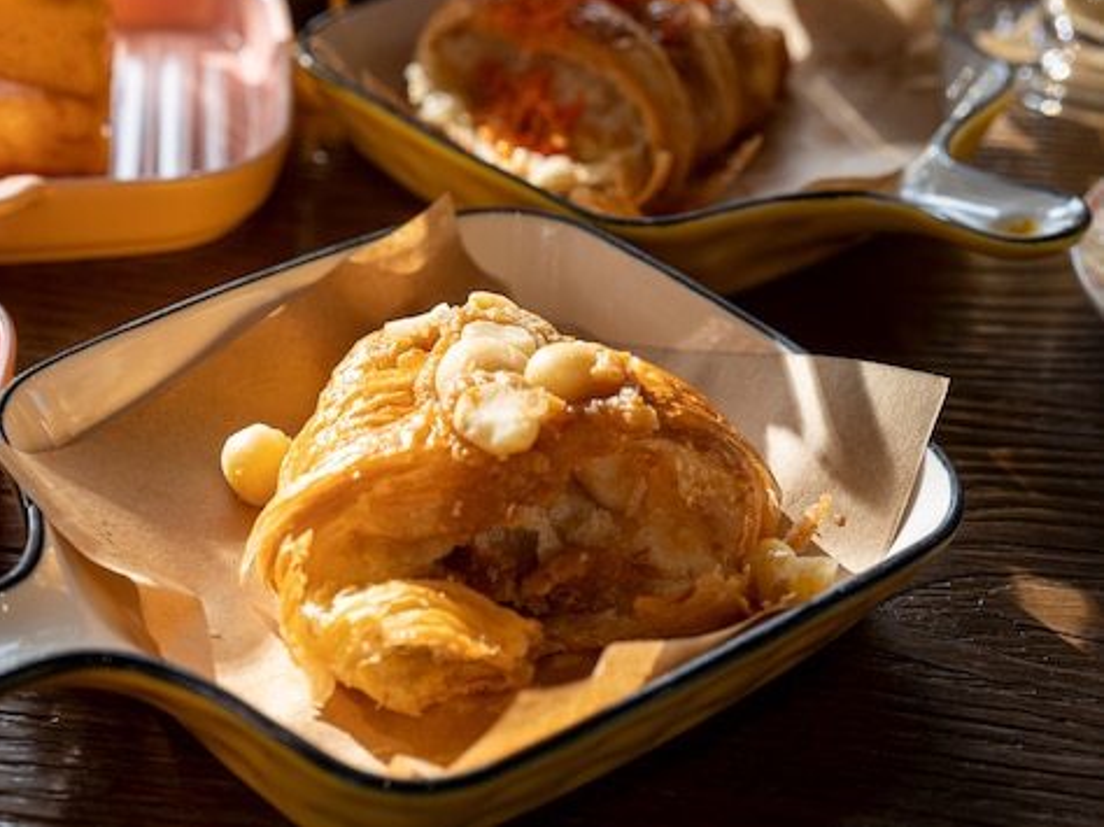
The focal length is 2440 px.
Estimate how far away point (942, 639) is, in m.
0.515
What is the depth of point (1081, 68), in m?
0.774
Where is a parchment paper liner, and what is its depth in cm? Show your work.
Location: (280, 376)
Opposite edges: (50, 522), (923, 453)
Apparent span = sqrt((923 - 50)**2 + (522 - 453)**2) = 876 px
Physical span ~ 18.7 cm
Depth = focal length * physical span / apparent span = 2440 * 18.7 / 876 = 52.1 cm
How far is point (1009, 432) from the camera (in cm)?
59.1
